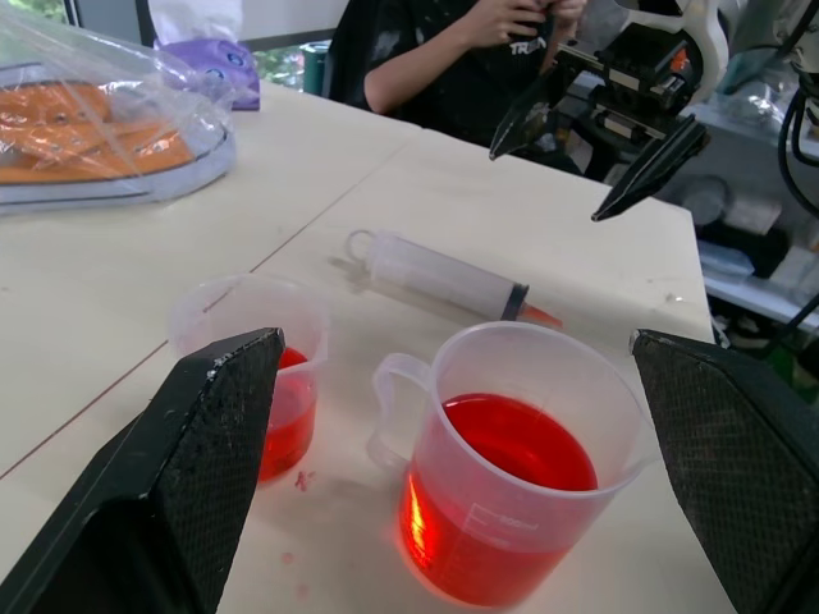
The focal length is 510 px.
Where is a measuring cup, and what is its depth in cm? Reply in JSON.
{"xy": [484, 531], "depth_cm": 19.4}
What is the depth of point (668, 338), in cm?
8.7
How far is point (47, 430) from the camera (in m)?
0.256
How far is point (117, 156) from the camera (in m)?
0.431
